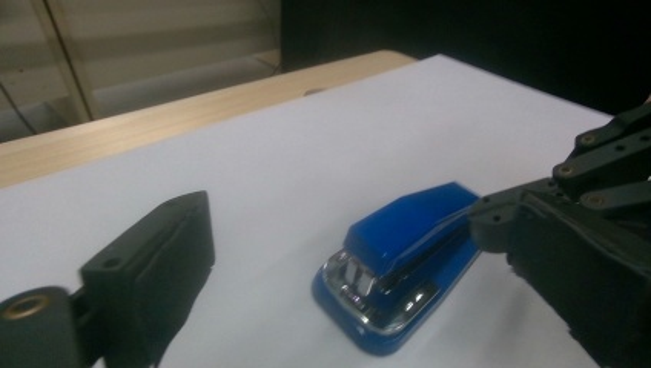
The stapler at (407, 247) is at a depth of 15.0 cm.
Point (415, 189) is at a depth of 27.1 cm.
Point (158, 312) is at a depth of 6.4 cm.
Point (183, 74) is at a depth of 145.6 cm.
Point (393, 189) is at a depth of 26.8 cm.
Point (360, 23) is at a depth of 99.0 cm.
